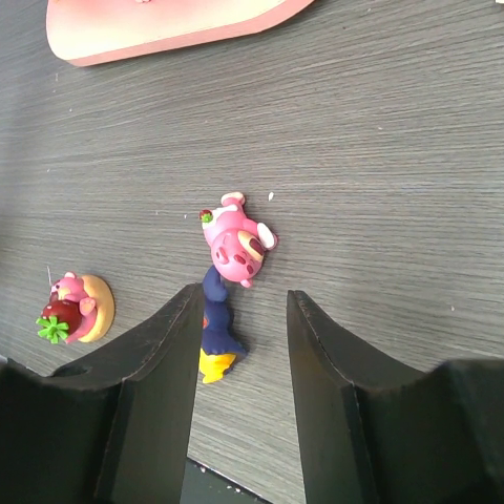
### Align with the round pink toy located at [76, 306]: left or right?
left

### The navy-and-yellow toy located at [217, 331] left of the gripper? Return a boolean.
true

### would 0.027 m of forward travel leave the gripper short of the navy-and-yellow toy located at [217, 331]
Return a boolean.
true

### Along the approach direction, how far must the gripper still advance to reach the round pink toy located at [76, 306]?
~99 mm

